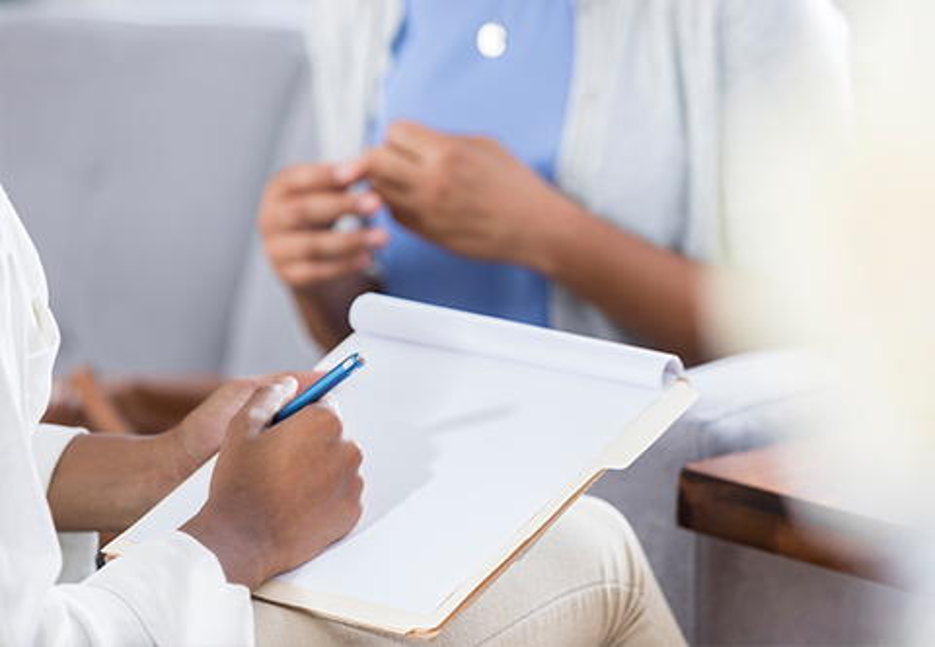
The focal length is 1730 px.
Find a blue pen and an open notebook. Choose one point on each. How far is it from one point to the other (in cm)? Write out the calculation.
Blue pen: at (320, 386), depth ≈ 102.2 cm
Open notebook: at (456, 453), depth ≈ 107.8 cm
Gap across the image ≈ 9.1 cm
Depth gap = 107.8 - 102.2 = 5.6 cm
Total distance = sqrt(gap across the image^2 + depth gap^2) = sqrt(9.1^2 + 5.6^2) = 10.7 cm
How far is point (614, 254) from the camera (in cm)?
159.9
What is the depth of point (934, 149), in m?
1.44
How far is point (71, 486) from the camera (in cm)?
113.8
